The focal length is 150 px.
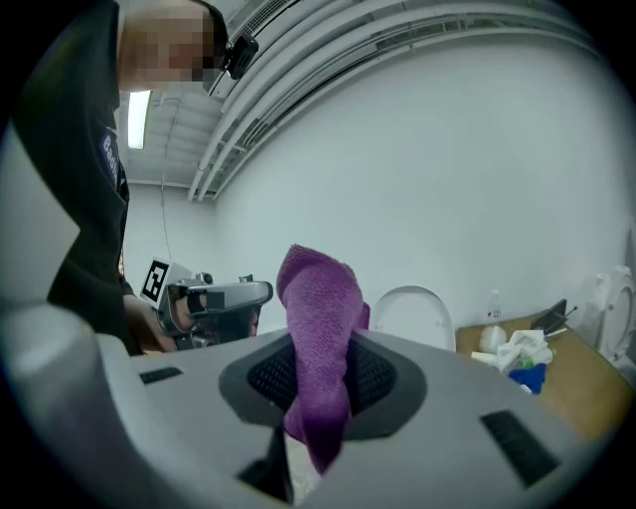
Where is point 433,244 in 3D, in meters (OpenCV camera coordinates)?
(0.567, -0.046, 0.655)

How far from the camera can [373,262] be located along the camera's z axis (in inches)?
33.35

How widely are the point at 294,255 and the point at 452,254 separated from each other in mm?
832

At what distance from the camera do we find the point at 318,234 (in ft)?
3.458

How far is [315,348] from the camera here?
0.078m

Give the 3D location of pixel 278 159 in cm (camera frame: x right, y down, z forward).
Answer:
(-40.8, -88.6, 125.2)

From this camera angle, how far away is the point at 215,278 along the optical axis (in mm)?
2089

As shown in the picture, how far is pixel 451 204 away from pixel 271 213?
1353 mm

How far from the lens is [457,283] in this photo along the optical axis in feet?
1.938

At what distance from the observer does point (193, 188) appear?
1704 mm

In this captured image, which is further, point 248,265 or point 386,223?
point 248,265

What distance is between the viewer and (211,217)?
2.200 metres

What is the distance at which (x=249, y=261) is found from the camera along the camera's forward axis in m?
1.632

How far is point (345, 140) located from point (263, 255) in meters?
1.239

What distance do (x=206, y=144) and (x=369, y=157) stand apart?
2064 mm

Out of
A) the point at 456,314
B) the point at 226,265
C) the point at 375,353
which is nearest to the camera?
the point at 375,353

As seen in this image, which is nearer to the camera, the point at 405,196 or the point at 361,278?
the point at 405,196

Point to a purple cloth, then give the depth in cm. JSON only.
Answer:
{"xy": [319, 327], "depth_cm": 8.3}
